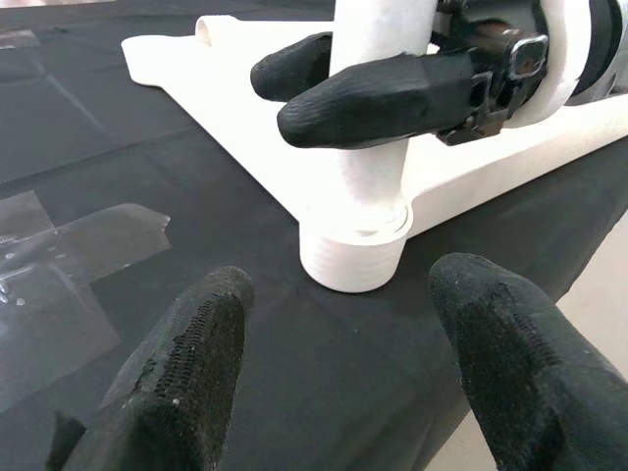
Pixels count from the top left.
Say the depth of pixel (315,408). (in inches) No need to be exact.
7 inches.
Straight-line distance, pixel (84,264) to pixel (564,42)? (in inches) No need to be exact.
9 inches.
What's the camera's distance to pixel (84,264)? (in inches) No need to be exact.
9 inches.
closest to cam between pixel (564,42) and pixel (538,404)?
Pixel (538,404).
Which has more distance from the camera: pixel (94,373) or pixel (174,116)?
Pixel (174,116).
